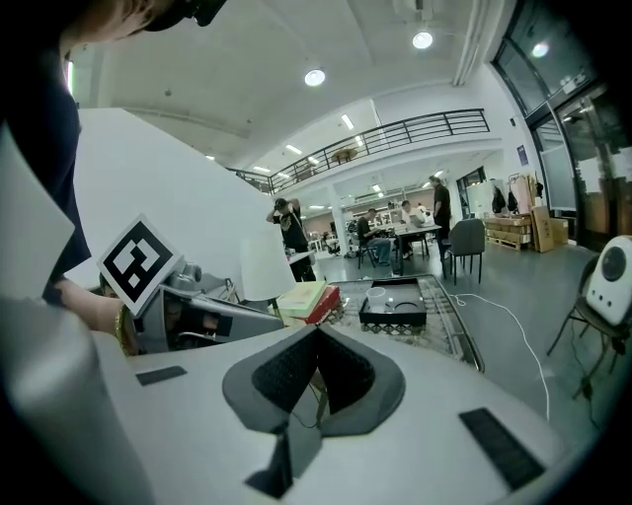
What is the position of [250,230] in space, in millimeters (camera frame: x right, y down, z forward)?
(-1404, -441, 2968)

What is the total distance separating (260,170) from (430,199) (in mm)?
7298

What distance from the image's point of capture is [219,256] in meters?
2.222

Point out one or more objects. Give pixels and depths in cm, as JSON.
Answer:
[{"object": "cup", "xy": [375, 295], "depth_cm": 50.8}, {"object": "tray", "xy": [395, 314], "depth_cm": 42.4}]

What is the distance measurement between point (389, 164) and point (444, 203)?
6.977 ft

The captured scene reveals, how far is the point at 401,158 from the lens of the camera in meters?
3.365

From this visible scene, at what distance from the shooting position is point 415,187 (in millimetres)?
5227

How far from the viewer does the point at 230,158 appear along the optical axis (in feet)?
17.461

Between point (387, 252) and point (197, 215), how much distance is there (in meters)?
3.526

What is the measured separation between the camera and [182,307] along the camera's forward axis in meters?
0.101

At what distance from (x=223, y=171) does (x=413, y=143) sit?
182.47 inches

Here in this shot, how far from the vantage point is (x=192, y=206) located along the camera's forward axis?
1.880m

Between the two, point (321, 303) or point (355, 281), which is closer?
point (321, 303)

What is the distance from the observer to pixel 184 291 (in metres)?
0.109

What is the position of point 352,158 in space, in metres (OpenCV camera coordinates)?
(1.148, -3.062, 4.375)

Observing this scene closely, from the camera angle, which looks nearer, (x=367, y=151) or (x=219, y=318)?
(x=219, y=318)

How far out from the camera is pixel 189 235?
5.922 ft

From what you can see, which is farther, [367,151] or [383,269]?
[367,151]
